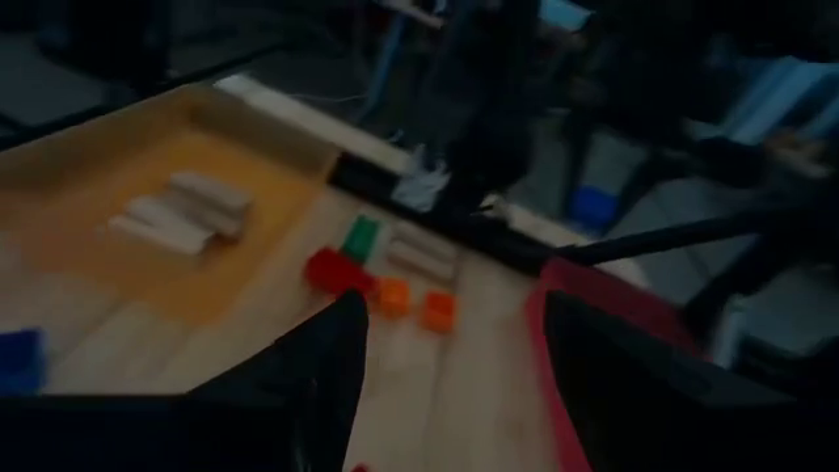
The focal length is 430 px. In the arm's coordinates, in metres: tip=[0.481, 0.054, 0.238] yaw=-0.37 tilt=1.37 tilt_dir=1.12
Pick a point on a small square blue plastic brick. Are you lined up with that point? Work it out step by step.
Small square blue plastic brick: at (21, 342)
Where the gripper would land, going straight down: below the picture
Error right in the picture ≈ -0.191 m
Error up in the picture ≈ 0.097 m
Picture right, in the arm's axes = (cos(yaw), sin(yaw)) = (cos(-0.37), sin(-0.37)) = (0.932, -0.362)
Picture up, in the arm's axes = (-sin(yaw), cos(yaw)) = (0.362, 0.932)
Move = error right × picture right + error up × picture up = -0.191 × (0.932, -0.362) + 0.097 × (0.362, 0.932) = (-0.143, 0.160) m
Target = tip + move = (0.481, 0.054) + (-0.143, 0.160) = (0.338, 0.214) m
Distance to move = √((-0.143)² + 0.160²) = 0.215 m
Lined up (within 0.02 m)? 0.215 ≥ 0.02, so no
